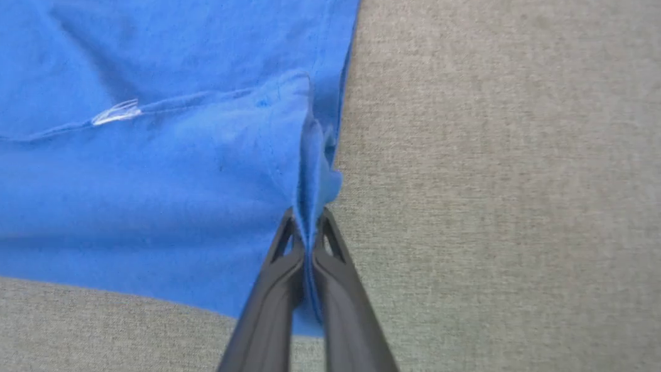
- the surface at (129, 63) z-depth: 15.2 centimetres
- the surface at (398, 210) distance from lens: 15.3 centimetres
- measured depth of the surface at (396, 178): 15.5 centimetres
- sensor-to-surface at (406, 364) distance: 14.9 centimetres
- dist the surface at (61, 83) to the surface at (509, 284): 24.6 centimetres
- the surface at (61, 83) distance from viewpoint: 14.8 centimetres
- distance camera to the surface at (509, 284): 15.1 centimetres
